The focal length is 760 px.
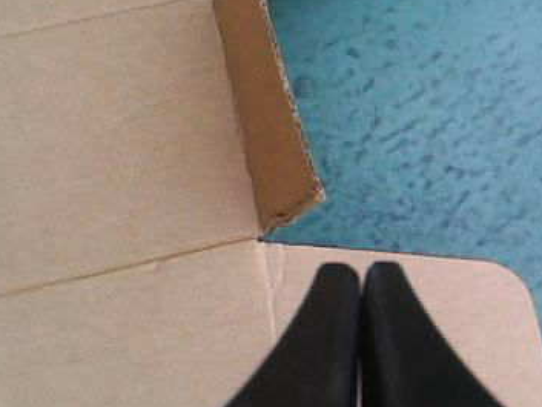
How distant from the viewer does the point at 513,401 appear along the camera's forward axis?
0.292 meters

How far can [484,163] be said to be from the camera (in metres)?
0.295

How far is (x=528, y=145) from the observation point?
0.966 feet

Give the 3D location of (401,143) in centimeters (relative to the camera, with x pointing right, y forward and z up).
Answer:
(5.2, 29.8, 2.4)

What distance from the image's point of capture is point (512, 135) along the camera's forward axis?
0.967 feet

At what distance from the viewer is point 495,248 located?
0.966 feet

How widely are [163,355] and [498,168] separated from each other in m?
0.148

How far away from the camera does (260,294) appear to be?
0.981 ft

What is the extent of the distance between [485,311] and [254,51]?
134mm

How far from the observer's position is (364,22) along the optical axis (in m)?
0.300

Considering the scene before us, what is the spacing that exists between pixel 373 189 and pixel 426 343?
0.678ft

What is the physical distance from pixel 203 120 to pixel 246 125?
0.070 feet

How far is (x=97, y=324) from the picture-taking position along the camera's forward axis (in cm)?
30.2

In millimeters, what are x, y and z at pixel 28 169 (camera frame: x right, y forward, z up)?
(-93, 306, 14)

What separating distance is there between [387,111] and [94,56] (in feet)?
0.388

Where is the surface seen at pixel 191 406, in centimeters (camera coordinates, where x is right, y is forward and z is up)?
(-2.9, 29.9, -7.5)

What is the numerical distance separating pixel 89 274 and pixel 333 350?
224 millimetres

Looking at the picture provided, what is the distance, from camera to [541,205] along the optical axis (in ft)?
0.963
